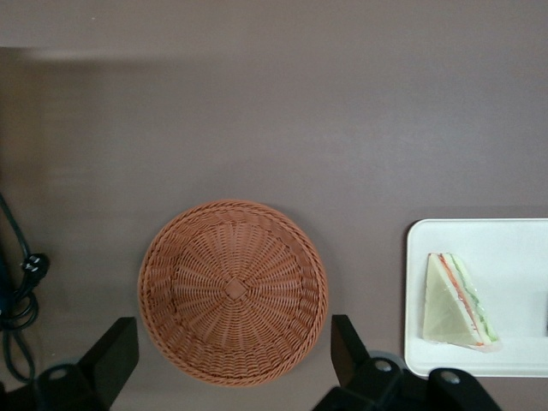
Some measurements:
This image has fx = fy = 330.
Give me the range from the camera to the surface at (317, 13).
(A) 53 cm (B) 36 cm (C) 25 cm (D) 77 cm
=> (A)
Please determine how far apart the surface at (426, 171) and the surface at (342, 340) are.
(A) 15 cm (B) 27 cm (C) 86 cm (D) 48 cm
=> (D)
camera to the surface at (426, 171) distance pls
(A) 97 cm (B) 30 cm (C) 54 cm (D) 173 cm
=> (C)
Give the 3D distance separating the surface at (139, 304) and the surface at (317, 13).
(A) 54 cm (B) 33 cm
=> (A)
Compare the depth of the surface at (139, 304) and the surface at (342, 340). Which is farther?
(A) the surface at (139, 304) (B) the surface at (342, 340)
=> (A)
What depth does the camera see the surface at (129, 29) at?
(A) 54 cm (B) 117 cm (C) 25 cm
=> (A)
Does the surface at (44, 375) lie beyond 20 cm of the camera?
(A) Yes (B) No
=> (B)
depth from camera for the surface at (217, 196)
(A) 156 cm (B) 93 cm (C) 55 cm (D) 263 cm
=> (C)
